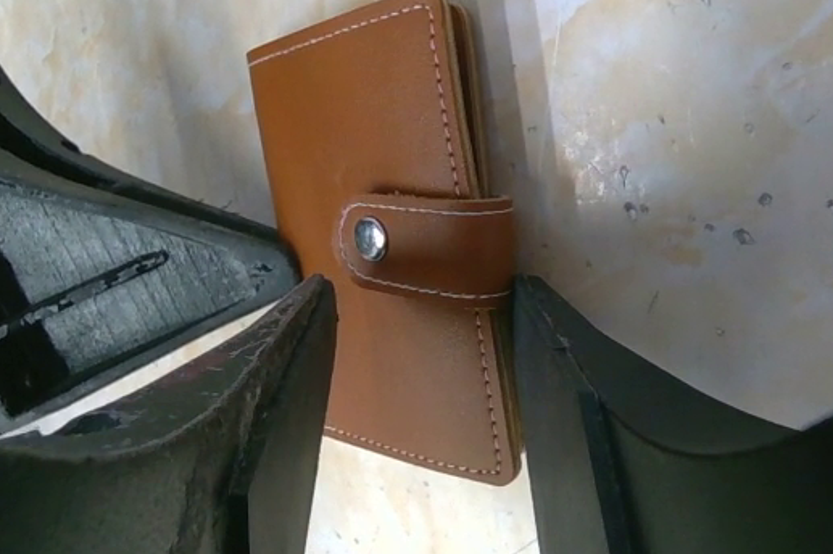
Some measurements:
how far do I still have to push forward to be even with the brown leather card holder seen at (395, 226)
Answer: 1 centimeter.
